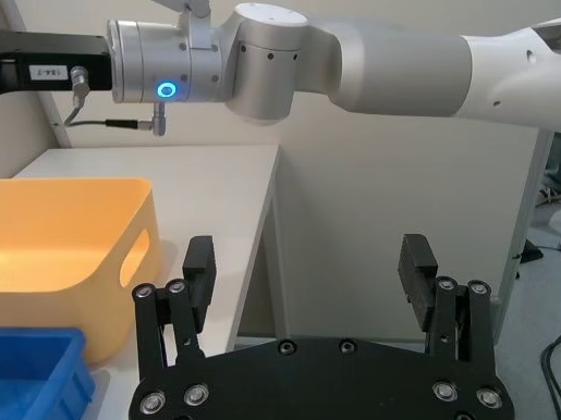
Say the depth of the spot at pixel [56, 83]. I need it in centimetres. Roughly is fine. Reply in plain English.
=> From the lens, the spot at pixel [56, 83] is about 28 cm away.
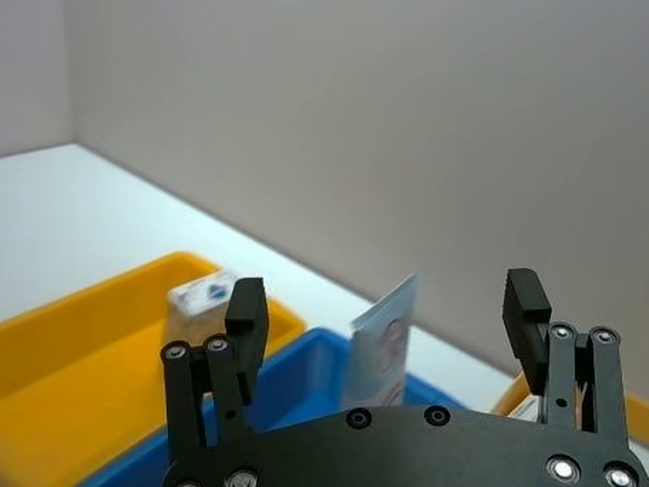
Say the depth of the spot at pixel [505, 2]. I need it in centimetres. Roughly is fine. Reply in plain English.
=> From the lens, the spot at pixel [505, 2] is about 42 cm away.
